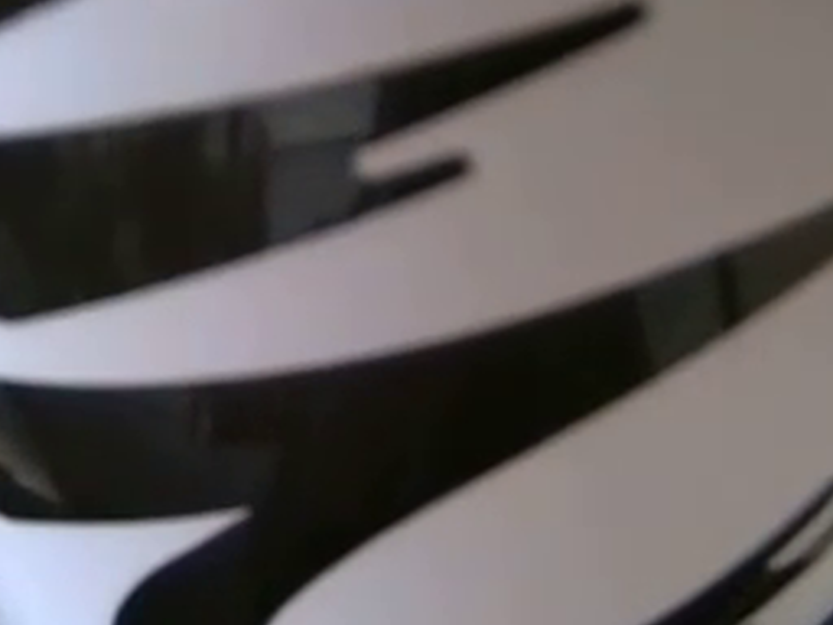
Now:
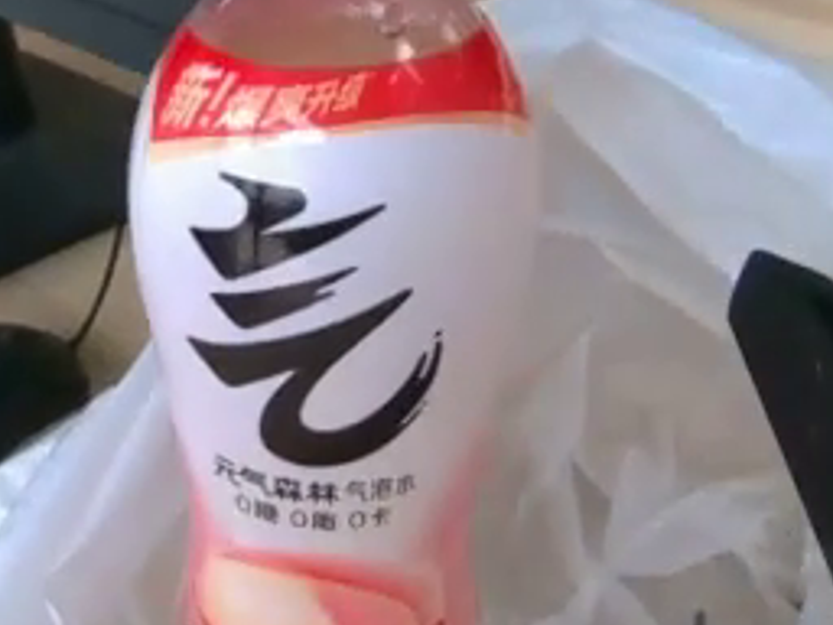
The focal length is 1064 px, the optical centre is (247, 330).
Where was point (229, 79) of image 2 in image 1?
moved
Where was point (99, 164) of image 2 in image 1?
out of view
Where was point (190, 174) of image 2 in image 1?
moved
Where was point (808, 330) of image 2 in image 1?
on the gripper
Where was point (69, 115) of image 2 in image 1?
out of view
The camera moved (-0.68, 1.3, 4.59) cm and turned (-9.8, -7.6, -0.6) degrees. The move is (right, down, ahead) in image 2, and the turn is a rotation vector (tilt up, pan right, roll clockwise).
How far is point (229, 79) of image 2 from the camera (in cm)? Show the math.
Same point in image 1: it moved, so can't triangulate
Estimated depth ~ 14.8 cm
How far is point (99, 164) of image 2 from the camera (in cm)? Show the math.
Same point in image 1: out of view, so can't triangulate
Estimated depth ~ 44.0 cm
